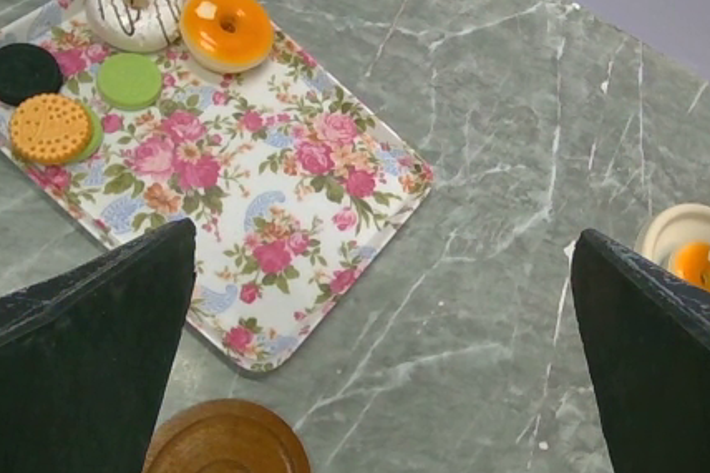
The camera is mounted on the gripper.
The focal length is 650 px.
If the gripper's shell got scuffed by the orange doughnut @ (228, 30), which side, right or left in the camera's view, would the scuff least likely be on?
right
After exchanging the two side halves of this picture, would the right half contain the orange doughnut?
yes
